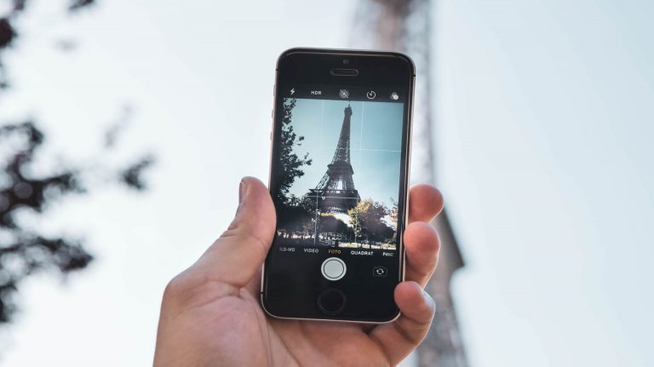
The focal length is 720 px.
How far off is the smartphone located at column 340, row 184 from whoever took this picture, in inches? 13.0
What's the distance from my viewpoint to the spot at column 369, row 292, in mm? 323
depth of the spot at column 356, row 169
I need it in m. 0.330
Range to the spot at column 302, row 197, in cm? 33.0
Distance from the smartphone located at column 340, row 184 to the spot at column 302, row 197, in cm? 1.8
